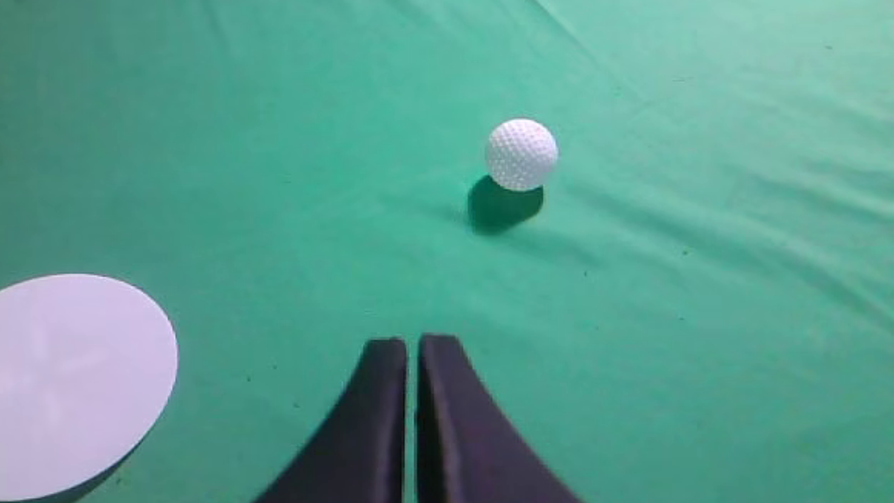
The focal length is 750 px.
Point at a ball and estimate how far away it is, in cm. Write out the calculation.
Pixel: (522, 151)
Edges: (522, 119), (522, 191)
Apparent size = 191 - 119 = 72 px
Physical size ≈ 3.9 cm
Distance from the camera = focal length · physical size / apparent size = 750 · 3.9 / 72 = 40.6 cm
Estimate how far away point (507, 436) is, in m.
0.088
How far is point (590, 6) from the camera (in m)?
0.551
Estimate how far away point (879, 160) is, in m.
0.428
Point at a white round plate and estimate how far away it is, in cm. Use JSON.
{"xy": [40, 386], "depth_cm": 35.5}
